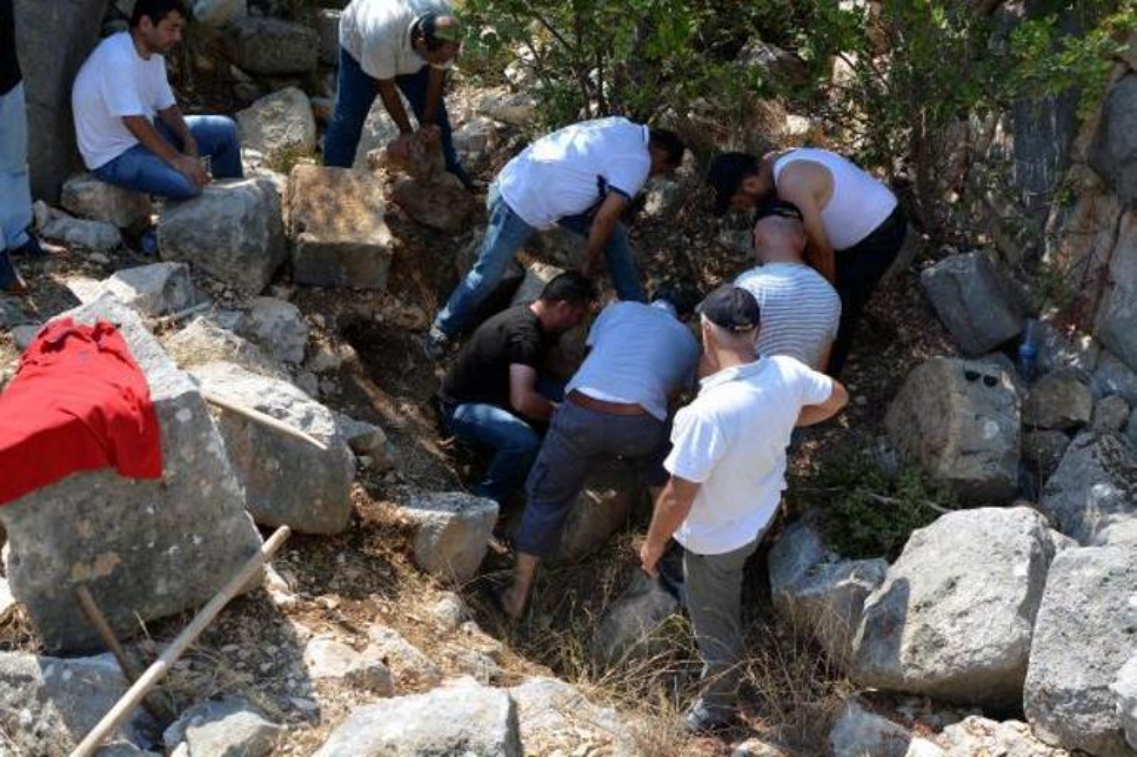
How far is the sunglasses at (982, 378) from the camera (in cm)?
632.4
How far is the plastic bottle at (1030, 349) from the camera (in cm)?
678.5
